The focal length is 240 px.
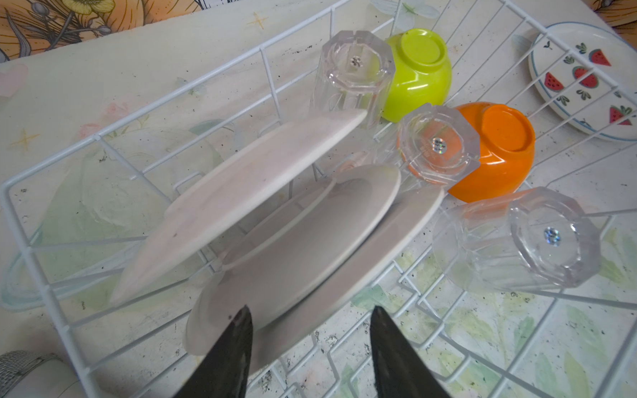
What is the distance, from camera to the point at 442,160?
0.619ft

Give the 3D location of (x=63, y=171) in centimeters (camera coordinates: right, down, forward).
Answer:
(-29.2, -3.0, 26.6)

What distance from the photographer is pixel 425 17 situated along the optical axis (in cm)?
39.4

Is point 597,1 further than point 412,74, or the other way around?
point 597,1

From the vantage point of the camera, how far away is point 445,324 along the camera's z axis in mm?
264

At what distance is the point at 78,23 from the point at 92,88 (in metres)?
0.106

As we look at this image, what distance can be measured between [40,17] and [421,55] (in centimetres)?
48.4

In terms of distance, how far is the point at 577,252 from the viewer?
0.575 feet

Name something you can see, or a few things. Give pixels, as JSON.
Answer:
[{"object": "dish rack", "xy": [263, 47]}, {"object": "grey metal cylinder", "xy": [18, 380]}]

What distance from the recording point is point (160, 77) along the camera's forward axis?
31.3 cm

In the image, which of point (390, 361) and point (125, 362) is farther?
point (125, 362)

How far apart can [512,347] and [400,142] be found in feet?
0.796

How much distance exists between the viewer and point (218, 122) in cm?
30.2

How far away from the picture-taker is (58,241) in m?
0.246

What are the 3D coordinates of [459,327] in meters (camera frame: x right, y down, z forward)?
(0.147, 0.126, 0.265)

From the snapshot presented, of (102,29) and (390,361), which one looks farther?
(102,29)

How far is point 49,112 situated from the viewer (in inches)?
11.18

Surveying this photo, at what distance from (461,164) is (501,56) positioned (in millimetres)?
328
